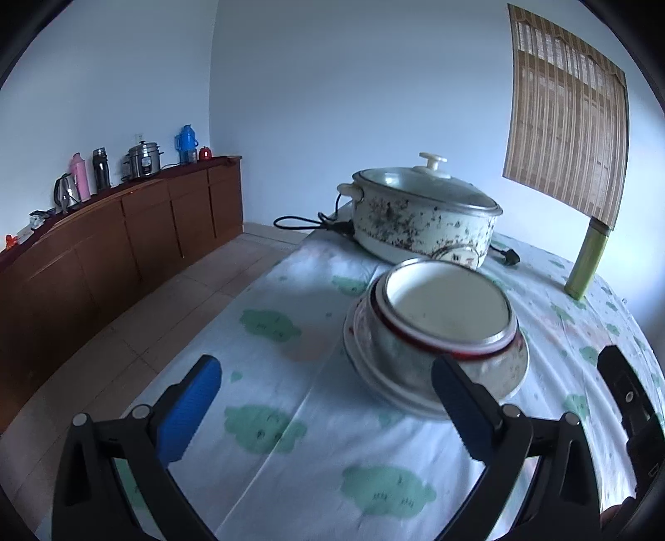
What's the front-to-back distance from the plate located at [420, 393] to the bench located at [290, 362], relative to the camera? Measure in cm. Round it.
7 centimetres

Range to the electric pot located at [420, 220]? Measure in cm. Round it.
33 centimetres

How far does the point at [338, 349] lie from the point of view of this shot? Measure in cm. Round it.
25 centimetres

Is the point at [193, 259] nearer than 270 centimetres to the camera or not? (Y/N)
Y

